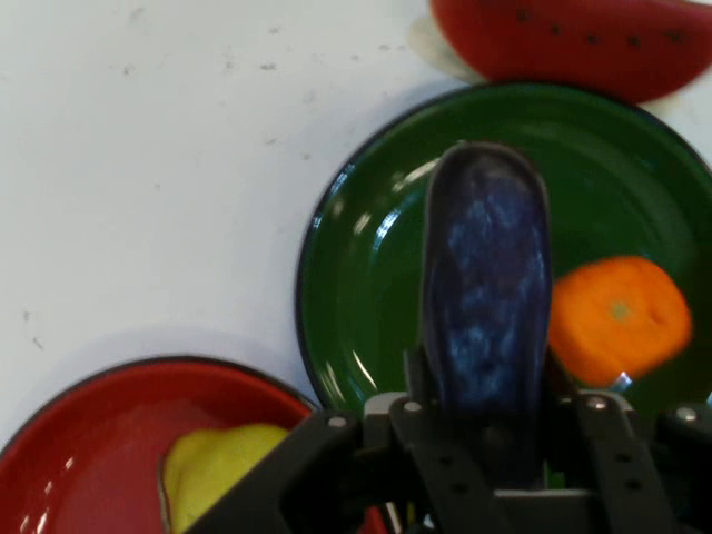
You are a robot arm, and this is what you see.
Operator: How far off is the green plate @ [368, 279] from the eggplant @ [484, 289], in centimeters? No need to be exact.
Robot: 22 centimeters.
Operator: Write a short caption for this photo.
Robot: Gripper holding an eggplant above a plate
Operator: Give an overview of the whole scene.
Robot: A black gripper holds a dark purple eggplant over a green plate that has an orange fruit on it. A red plate with a yellow item sits at the lower left, and a red object lies at the top right. Everything rests on a white surface with small dark marks.
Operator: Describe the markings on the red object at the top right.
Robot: It has a row of small dark spots along it.
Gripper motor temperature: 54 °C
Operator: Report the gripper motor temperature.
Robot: 54 °C
